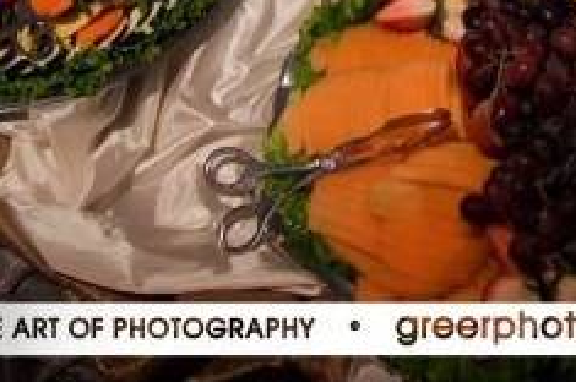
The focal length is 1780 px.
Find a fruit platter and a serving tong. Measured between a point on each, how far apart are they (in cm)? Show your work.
Fruit platter: at (555, 128), depth ≈ 123.2 cm
Serving tong: at (305, 175), depth ≈ 127.5 cm
Gap across the image ≈ 17.9 cm
Depth gap = 127.5 - 123.2 = 4.3 cm
Total distance = sqrt(gap across the image^2 + depth gap^2) = sqrt(17.9^2 + 4.3^2) = 18.4 cm
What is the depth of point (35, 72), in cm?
136.8
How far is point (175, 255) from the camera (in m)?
1.330
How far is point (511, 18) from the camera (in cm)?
130.7
